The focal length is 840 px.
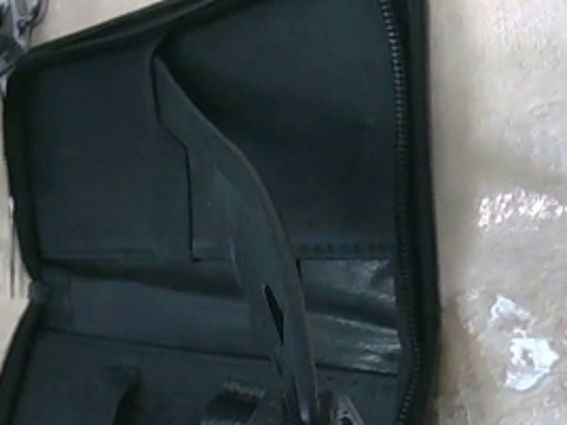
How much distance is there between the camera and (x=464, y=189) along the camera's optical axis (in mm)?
218

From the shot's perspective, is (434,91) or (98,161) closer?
(434,91)

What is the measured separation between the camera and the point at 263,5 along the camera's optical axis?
260 mm

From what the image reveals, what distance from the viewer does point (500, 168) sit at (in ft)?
0.689

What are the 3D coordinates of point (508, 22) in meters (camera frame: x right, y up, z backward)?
(0.055, 0.046, -0.208)

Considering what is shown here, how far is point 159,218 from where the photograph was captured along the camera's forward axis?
0.985ft

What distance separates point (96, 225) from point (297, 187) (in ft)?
0.362

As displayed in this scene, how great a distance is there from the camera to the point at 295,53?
250 mm

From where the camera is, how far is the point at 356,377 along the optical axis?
23.3cm

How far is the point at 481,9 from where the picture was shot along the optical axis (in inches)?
8.41

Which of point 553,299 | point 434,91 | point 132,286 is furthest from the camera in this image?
point 132,286

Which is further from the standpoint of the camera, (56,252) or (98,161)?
(56,252)

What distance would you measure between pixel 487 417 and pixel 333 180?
0.079 metres

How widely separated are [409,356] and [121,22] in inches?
6.61

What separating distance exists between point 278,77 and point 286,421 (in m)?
0.150

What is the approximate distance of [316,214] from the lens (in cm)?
24.4

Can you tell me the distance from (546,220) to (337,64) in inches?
2.94

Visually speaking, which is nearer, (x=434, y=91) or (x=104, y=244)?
(x=434, y=91)

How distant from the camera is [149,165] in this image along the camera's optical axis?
0.303 meters

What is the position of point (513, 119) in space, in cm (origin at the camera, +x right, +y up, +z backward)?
(5.7, 2.3, -20.7)

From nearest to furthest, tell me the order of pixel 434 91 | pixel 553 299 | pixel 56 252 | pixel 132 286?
pixel 553 299 < pixel 434 91 < pixel 132 286 < pixel 56 252

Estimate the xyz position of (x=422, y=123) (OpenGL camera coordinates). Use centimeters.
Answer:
(3.6, 2.3, -22.1)

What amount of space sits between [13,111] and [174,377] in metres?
0.141
